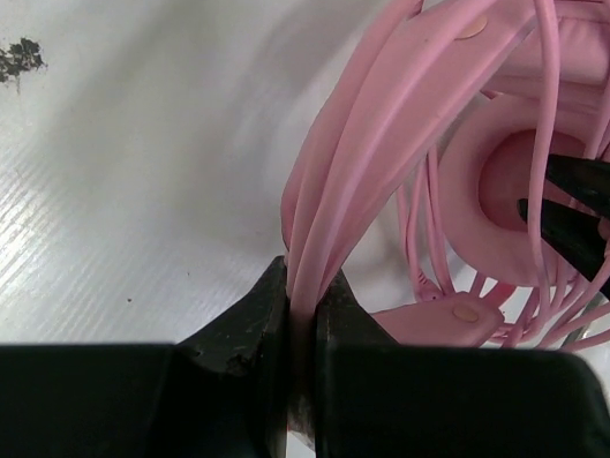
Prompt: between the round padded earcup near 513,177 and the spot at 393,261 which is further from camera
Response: In terms of distance to the camera, between the round padded earcup near 513,177 and the spot at 393,261 the larger belongs to the spot at 393,261.

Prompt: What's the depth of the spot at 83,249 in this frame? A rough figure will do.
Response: The spot at 83,249 sits 19 cm from the camera.

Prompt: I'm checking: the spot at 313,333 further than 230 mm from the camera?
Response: no

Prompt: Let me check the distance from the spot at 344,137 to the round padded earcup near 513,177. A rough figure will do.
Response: The estimated distance from the round padded earcup near 513,177 to the spot at 344,137 is 11 cm.

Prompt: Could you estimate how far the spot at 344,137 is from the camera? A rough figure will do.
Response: The distance from the camera to the spot at 344,137 is 11 cm.

